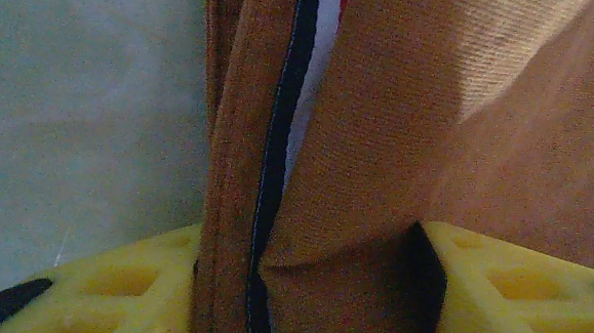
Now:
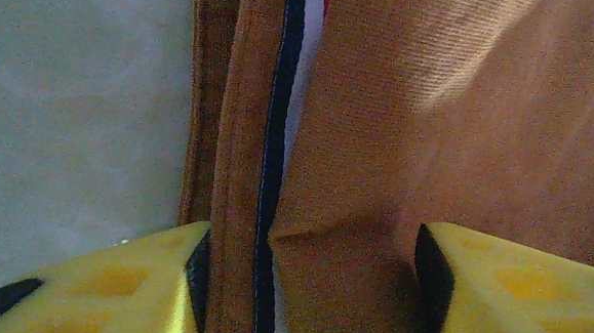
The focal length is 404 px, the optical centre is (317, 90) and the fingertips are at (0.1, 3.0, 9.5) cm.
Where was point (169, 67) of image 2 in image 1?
[168, 85]
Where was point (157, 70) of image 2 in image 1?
[153, 88]
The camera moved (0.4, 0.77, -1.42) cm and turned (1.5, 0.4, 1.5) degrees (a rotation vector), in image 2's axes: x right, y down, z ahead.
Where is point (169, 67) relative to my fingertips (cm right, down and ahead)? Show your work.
Same point in image 1: (168, 85)
Lens distortion: small
Corrected for the turn = (168, 85) rotated by (-1.5, -0.4, -1.5) degrees = (165, 100)
Parallax in y = 100 - 67 = 33 px
Pixels from centre = 100 - 90 = 10 px
Depth = (focal length * move down - pixels from centre * move ahead) / parallax = (404 * 0.77 - 10 * (-1.42)) / 33 = (311.08 - (-14.2)) / 33 = 325.28 / 33 = 9.9 cm
Right of the camera = (x - centre x) * depth / focal length = (169 - 317) * 9.9 / 404 = -3.6 cm
Down from the camera = (y - centre y) * depth / focal length = (67 - 90) * 9.9 / 404 = -0.6 cm
Offset = (right, down, depth) - fingertips = (-3.6, -0.6, 9.9) - (0.1, 3.0, 9.5) = (-3.7, -3.6, 0.4) cm
Between the fingers? no
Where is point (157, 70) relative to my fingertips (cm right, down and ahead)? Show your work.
Same point in image 1: (153, 88)
Lens distortion: small
Corrected for the turn = (153, 88) rotated by (-1.5, -0.4, -1.5) degrees = (150, 103)
Parallax in y = 103 - 70 = 33 px
Pixels from centre = 103 - 90 = 13 px
Depth = (focal length * move down - pixels from centre * move ahead) / parallax = (404 * 0.77 - 13 * (-1.42)) / 33 = (311.08 - (-18.46)) / 33 = 329.54 / 33 = 10.0 cm
Right of the camera = (x - centre x) * depth / focal length = (157 - 317) * 10.0 / 404 = -4.0 cm
Down from the camera = (y - centre y) * depth / focal length = (70 - 90) * 10.0 / 404 = -0.5 cm
Offset = (right, down, depth) - fingertips = (-4.0, -0.5, 10.0) - (0.1, 3.0, 9.5) = (-4.1, -3.5, 0.5) cm
Between the fingers? no
